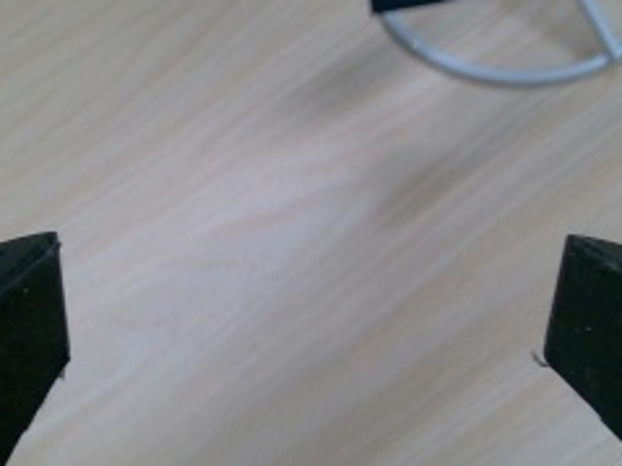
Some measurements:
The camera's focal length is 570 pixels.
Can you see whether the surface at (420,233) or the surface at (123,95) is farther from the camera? The surface at (123,95).
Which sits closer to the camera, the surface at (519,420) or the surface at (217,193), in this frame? The surface at (519,420).
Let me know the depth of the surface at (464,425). About 20.6 centimetres.
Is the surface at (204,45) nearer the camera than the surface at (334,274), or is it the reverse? The surface at (334,274).
